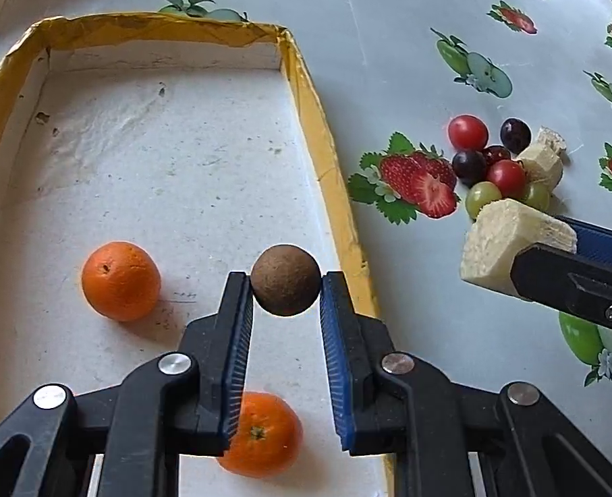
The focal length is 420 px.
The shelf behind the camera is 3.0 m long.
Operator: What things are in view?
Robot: Oranges, brown ball, tray, grippers, small fruits, pale chunks, patterned tablecloth
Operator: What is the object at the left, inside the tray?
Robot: It is an orange citrus fruit.
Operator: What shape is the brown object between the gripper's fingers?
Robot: Round
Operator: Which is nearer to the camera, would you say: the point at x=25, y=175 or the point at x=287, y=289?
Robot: point at x=287, y=289
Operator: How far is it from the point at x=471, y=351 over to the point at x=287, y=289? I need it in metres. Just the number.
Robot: 0.133
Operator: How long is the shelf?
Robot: The shelf is 3.0 m long.
